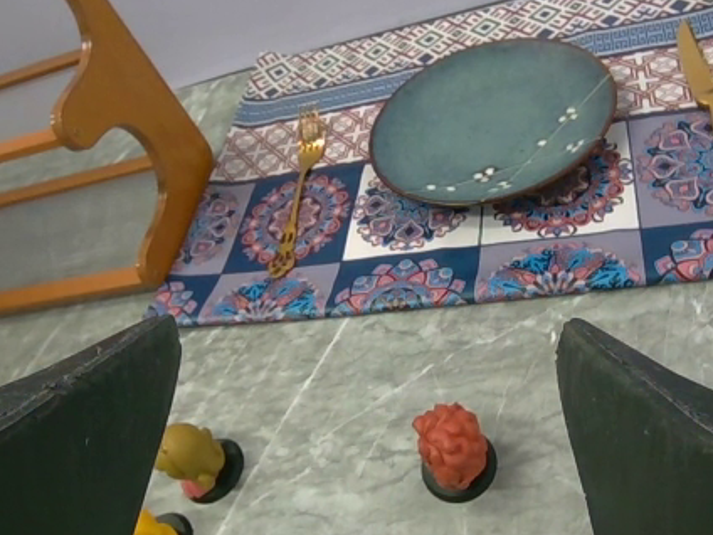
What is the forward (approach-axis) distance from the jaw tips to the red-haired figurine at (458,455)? 6.2 cm
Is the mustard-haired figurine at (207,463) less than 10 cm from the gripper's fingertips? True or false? false
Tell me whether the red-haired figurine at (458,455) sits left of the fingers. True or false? false
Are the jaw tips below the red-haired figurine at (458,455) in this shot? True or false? false
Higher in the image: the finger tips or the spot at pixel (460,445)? the finger tips
